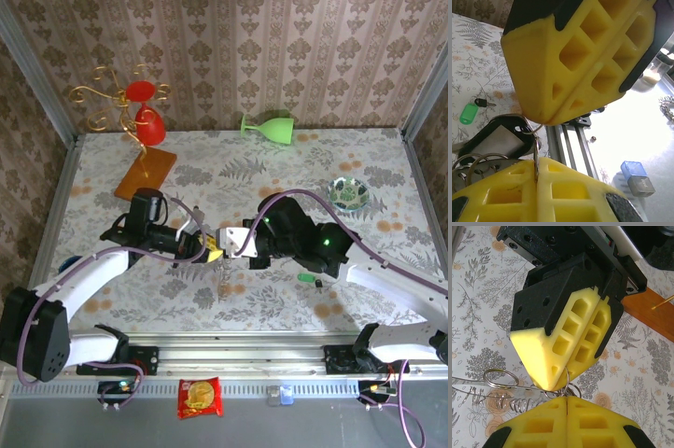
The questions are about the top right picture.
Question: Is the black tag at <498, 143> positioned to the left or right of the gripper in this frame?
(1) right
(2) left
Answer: 2

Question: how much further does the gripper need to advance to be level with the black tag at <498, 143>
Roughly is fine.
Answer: 10 millimetres

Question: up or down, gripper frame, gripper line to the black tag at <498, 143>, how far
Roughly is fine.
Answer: 6 millimetres up

